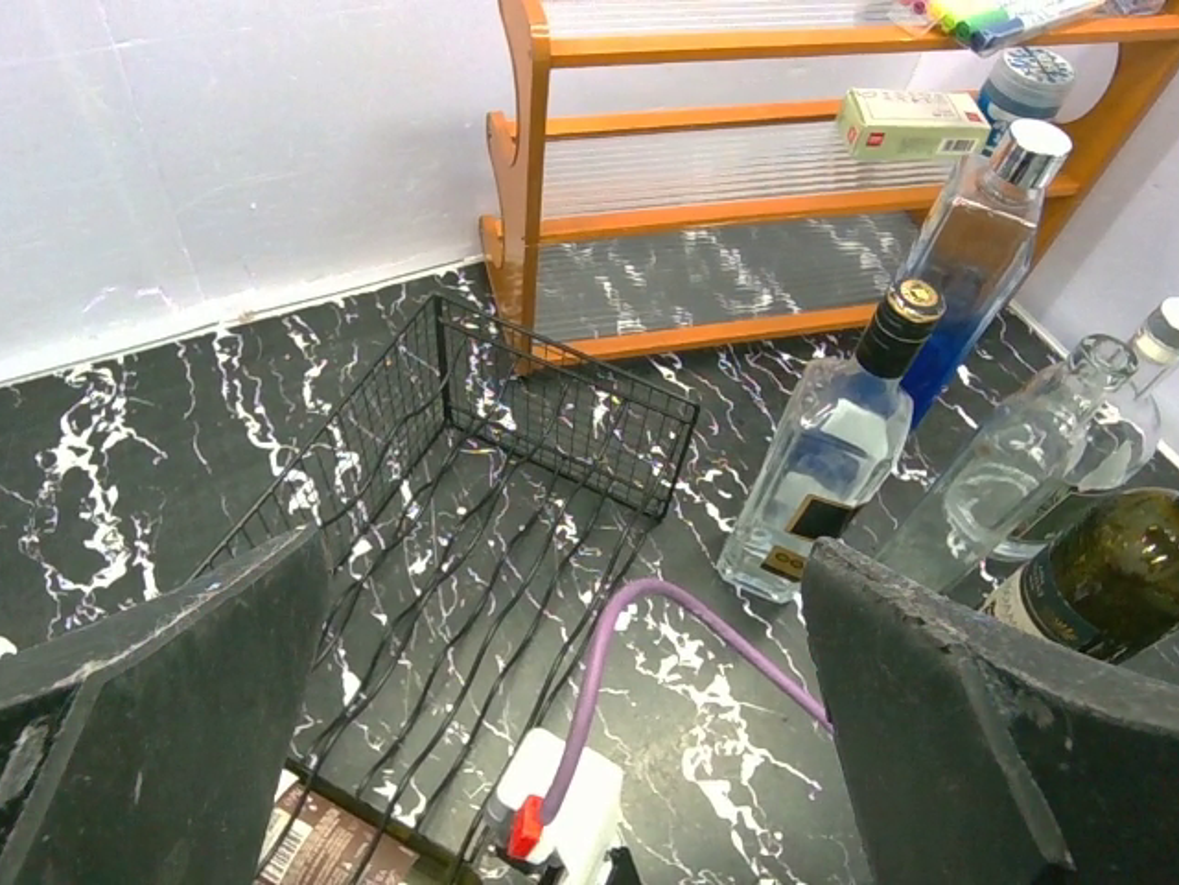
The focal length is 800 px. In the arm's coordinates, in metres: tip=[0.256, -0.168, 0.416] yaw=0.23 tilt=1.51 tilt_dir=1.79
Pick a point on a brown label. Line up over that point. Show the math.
Brown label: at (319, 828)
Spot straight below the gripper: (512, 800)
Error right in the image ≈ -0.095 m
Error up in the image ≈ 0.011 m (measured parallel to the ground, though from here the point appears below the landing spot)
Image right, in the arm's axes = (cos(yaw), sin(yaw)) = (cos(0.23), sin(0.23)) = (0.974, 0.228)
Image up, in the arm's axes = (-sin(yaw), cos(yaw)) = (-0.228, 0.974)
Move = error right * image right + error up * image up = -0.095 * (0.974, 0.228) + 0.011 * (-0.228, 0.974) = (-0.095, -0.011) m
Target = tip + move = (0.256, -0.168) + (-0.095, -0.011) = (0.161, -0.179) m
Distance to move = sqrt((-0.095)^2 + (-0.011)^2) = 0.096 m
Lined up already (within 0.02 m)? 0.096 >= 0.02, so no
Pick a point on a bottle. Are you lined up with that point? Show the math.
Bottle: at (844, 423)
Spot straight below the gripper: (512, 800)
Error right in the image ≈ 0.171 m
Error up in the image ≈ 0.194 m
Image right, in the arm's axes = (cos(yaw), sin(yaw)) = (cos(0.23), sin(0.23)) = (0.974, 0.228)
Image up, in the arm's axes = (-sin(yaw), cos(yaw)) = (-0.228, 0.974)
Move = error right * image right + error up * image up = 0.171 * (0.974, 0.228) + 0.194 * (-0.228, 0.974) = (0.122, 0.228) m
Target = tip + move = (0.256, -0.168) + (0.122, 0.228) = (0.378, 0.060) m
Distance to move = sqrt(0.122^2 + 0.228^2) = 0.259 m
Lined up (within 0.02 m)? 0.259 >= 0.02, so no
